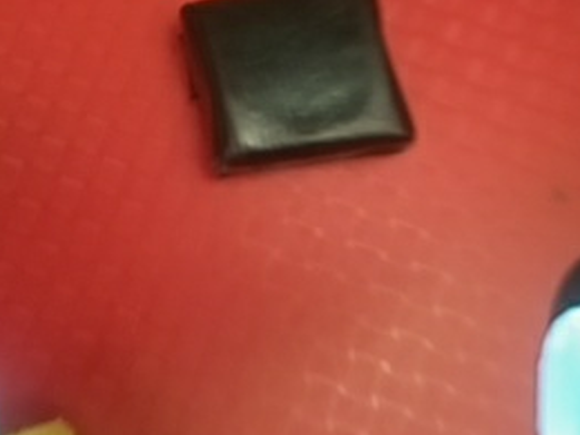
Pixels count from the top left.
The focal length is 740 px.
Input: Compute the depth of the black box at (295, 68) in camera coordinates.
a: 82 millimetres
b: 163 millimetres
Output: b
Input: distance camera the spot at pixel (143, 373)
a: 295 millimetres
b: 176 millimetres
Output: b
Input: How far away from the viewer does the spot at pixel (478, 317) sit?
a: 53 millimetres
b: 29 millimetres
c: 182 millimetres
d: 98 millimetres
Output: c
Input: At what distance from the camera does the spot at pixel (168, 250) appear?
a: 179 millimetres
b: 287 millimetres
Output: a
Input: distance camera the spot at pixel (92, 143)
a: 744 millimetres
b: 367 millimetres
c: 181 millimetres
d: 1511 millimetres
Output: c
Input: How far away does the spot at pixel (322, 244) sit from the point where this was shot?
a: 354 millimetres
b: 182 millimetres
Output: b
